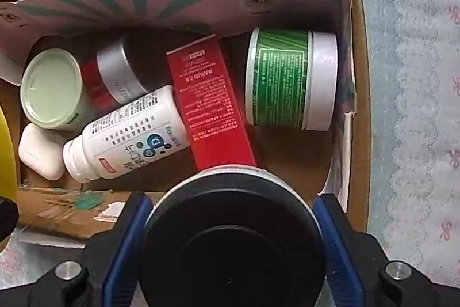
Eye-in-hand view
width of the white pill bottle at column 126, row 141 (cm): 4.7
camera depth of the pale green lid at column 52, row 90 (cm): 27.2
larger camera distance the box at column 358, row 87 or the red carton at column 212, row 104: red carton
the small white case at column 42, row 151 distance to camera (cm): 29.3
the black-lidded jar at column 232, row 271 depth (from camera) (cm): 8.4
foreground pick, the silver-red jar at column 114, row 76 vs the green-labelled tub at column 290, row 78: green-labelled tub
